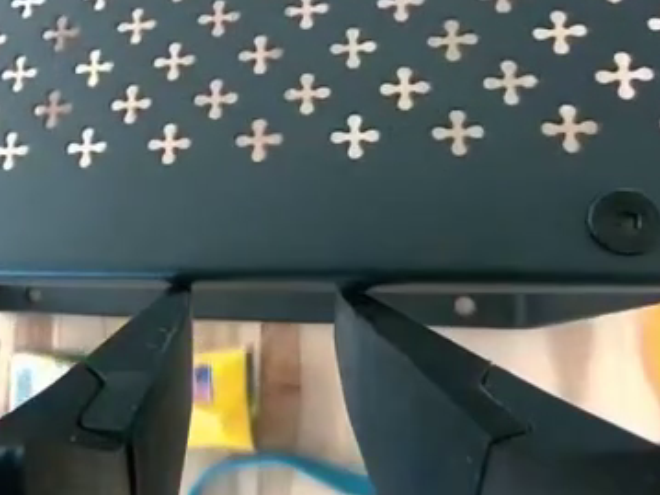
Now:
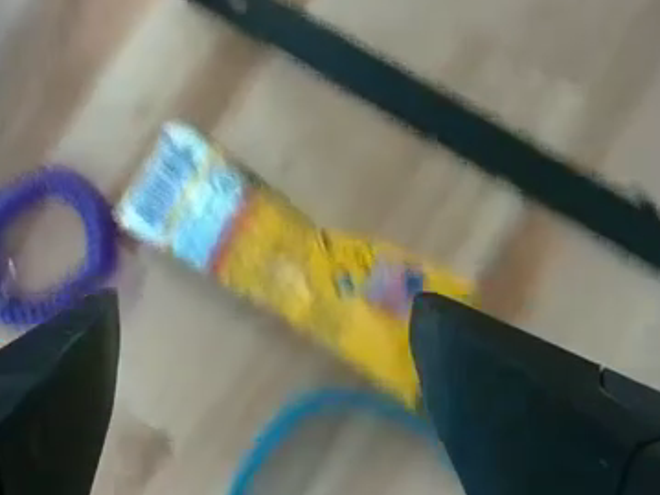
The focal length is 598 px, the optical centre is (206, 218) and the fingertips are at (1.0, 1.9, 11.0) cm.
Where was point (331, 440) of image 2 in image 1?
[234, 491]
